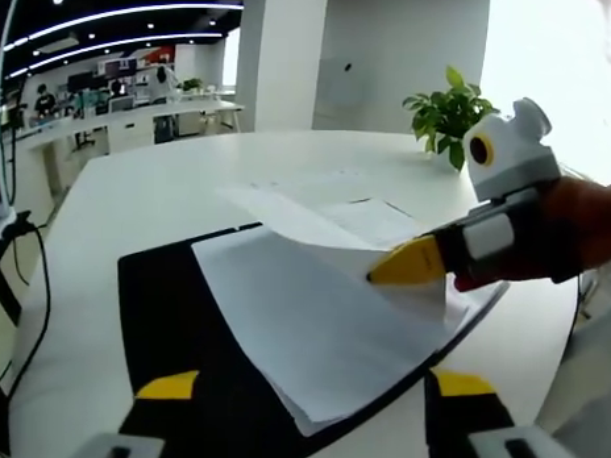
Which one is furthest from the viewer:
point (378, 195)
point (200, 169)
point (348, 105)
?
point (348, 105)

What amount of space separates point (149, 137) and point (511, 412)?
248.2 centimetres

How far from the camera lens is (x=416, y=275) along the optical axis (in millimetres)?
164

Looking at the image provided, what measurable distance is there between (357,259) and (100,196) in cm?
59.2

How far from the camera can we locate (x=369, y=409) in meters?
0.186

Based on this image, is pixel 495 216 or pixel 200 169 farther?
pixel 200 169

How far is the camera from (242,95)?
2.800 meters

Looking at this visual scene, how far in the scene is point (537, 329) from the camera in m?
0.260

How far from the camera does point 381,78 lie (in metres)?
2.731

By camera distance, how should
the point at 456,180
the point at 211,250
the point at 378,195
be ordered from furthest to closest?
the point at 456,180 → the point at 378,195 → the point at 211,250

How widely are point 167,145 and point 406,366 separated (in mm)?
983

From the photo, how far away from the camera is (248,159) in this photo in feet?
2.407

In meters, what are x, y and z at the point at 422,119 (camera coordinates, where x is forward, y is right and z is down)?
(0.903, 0.422, -0.412)

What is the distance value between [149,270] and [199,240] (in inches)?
3.52

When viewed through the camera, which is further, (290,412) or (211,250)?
(211,250)

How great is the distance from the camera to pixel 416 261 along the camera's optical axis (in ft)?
0.535

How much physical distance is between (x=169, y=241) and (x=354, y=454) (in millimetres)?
355

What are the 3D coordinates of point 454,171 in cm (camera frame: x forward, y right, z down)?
(89.8, 54.3, -21.9)

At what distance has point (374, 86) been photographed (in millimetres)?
2834

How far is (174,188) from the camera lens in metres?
0.541

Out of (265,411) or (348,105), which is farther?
(348,105)

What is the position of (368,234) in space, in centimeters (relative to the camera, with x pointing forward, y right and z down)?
(41.4, 9.5, 0.8)

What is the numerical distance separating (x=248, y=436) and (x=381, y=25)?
3.569 metres
